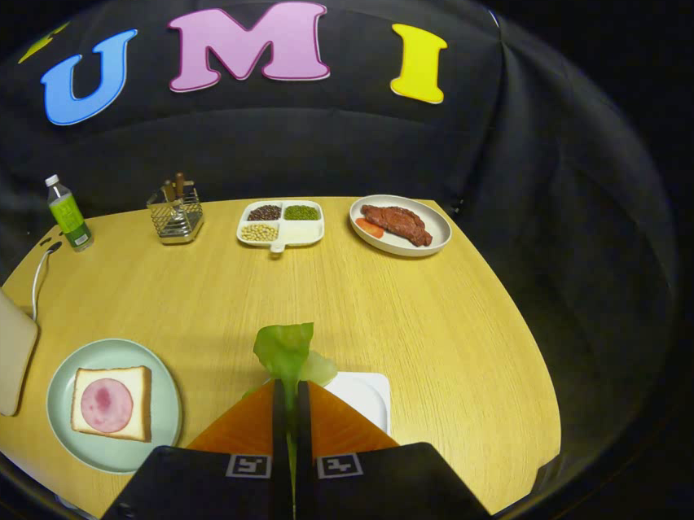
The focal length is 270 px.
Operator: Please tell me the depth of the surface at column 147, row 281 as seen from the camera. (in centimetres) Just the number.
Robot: 35.4
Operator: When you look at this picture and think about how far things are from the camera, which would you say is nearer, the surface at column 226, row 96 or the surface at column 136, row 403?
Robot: surface at column 136, row 403
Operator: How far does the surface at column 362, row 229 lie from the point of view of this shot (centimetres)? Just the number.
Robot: 49.9
